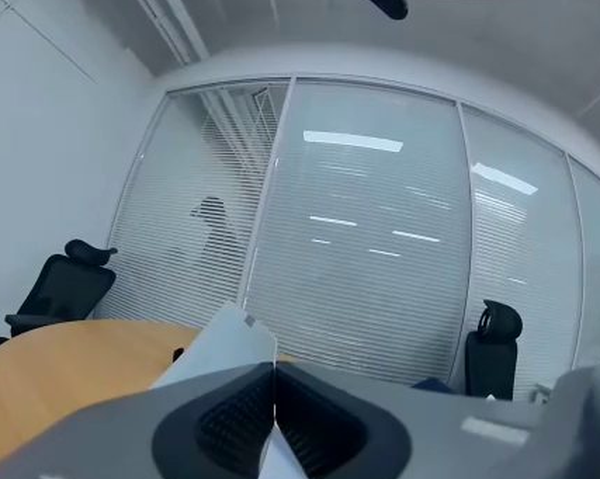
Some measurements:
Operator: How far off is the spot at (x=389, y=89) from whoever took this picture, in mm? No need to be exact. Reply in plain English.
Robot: The spot at (x=389, y=89) has a depth from the camera of 1225 millimeters.
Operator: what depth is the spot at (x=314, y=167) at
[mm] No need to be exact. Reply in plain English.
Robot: Measured from the camera, the spot at (x=314, y=167) is 1124 millimeters away.
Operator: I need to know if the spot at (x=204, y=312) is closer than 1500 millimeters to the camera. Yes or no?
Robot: yes
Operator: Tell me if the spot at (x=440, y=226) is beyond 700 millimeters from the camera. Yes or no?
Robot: yes
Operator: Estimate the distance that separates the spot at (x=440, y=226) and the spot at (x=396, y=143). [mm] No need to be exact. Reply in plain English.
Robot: The segment joining the spot at (x=440, y=226) and the spot at (x=396, y=143) has a length of 509 millimeters.
